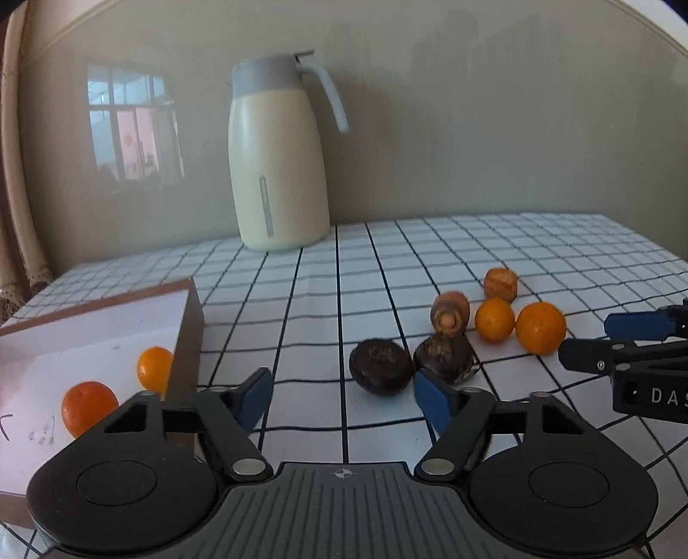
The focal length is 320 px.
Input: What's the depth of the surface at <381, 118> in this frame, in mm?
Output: ~445 mm
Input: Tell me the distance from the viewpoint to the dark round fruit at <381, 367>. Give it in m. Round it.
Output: ~0.18 m
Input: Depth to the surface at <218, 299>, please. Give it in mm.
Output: ~322 mm
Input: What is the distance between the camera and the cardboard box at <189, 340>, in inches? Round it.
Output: ~8 in
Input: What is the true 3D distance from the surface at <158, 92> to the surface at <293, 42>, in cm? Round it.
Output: ~24 cm
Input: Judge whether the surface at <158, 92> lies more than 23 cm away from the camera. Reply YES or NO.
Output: YES
